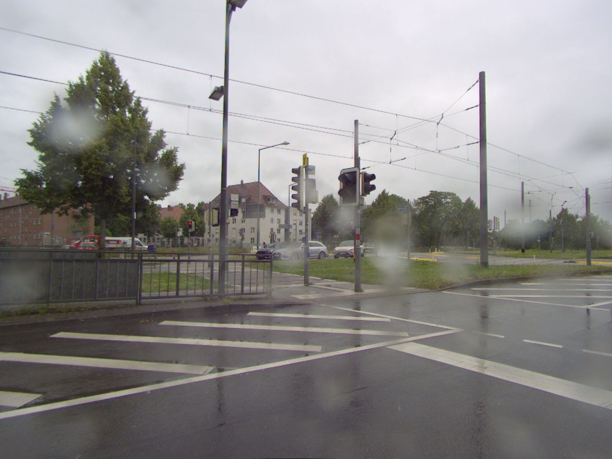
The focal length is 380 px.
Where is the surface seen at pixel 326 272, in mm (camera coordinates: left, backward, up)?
(-796, -14972, -1644)

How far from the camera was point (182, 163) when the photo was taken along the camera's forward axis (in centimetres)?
2871

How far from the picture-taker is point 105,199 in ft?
93.4

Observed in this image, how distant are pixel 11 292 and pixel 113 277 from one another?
4.89 ft

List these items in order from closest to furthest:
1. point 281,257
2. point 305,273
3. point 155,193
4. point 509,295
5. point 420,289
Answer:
point 509,295 < point 420,289 < point 305,273 < point 281,257 < point 155,193

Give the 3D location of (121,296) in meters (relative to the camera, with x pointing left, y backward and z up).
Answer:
(3.40, -6.83, -1.18)

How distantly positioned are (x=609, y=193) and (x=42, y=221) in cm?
8452

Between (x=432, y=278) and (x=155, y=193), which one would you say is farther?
(x=155, y=193)

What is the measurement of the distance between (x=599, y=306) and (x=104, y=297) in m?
9.85

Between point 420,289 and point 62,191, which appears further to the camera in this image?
point 62,191

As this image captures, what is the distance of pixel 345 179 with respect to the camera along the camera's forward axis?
9.97 m

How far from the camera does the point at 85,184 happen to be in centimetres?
2659

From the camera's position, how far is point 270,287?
33.5 feet

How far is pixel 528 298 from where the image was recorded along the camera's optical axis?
29.4 ft

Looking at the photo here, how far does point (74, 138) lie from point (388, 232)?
6375 centimetres

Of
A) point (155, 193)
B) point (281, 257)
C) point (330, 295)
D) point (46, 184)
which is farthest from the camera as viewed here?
point (155, 193)

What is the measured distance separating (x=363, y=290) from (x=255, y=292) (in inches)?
112

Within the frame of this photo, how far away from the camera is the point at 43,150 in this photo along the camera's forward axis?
80.3ft

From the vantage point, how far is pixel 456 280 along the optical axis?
11.3 m

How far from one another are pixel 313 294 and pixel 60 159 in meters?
24.2

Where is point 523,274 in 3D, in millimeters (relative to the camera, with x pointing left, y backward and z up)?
(-7443, -13109, -1485)

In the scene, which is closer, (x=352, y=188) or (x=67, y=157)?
(x=352, y=188)

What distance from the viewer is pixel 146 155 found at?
94.4 ft
